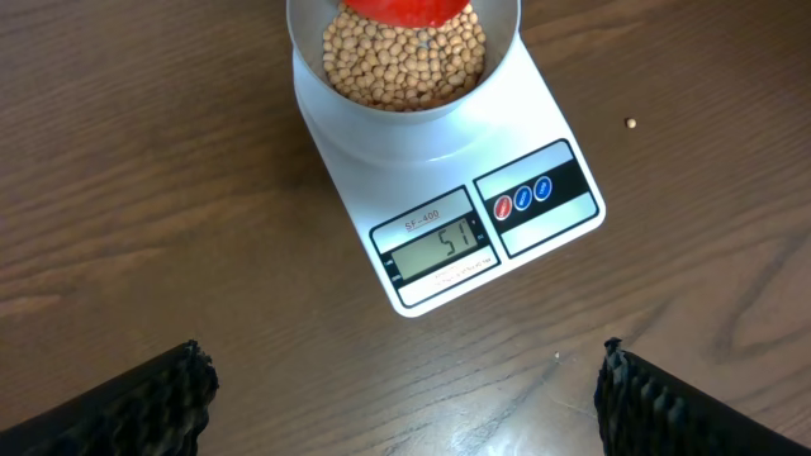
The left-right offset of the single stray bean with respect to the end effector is 15.5 cm right.
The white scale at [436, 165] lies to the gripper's right.
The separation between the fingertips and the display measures 16.6 cm.
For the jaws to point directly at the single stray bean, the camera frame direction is up.
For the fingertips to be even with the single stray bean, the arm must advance 22.1 cm.
